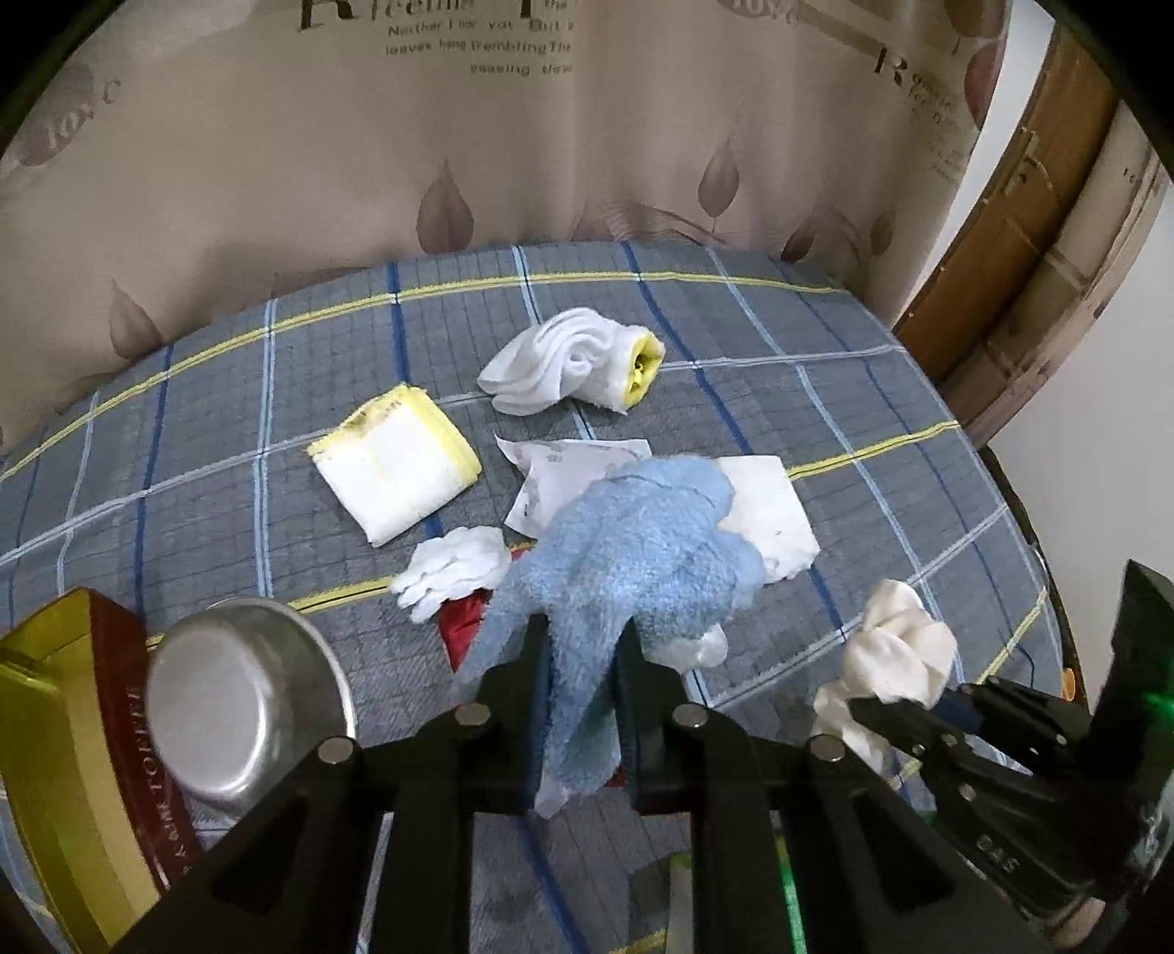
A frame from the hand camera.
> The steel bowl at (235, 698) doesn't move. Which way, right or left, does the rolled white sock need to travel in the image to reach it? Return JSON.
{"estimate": "left"}
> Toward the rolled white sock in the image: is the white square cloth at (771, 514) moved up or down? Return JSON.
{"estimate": "up"}
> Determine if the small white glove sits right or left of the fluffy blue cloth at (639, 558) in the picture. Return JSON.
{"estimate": "left"}
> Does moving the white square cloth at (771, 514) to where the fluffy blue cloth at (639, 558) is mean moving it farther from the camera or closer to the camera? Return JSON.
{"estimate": "closer"}
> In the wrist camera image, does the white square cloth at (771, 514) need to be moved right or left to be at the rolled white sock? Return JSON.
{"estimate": "left"}
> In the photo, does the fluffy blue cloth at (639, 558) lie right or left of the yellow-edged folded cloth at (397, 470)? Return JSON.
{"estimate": "right"}
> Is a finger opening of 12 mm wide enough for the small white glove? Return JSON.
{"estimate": false}
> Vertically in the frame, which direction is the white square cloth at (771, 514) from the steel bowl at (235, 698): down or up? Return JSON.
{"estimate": "up"}
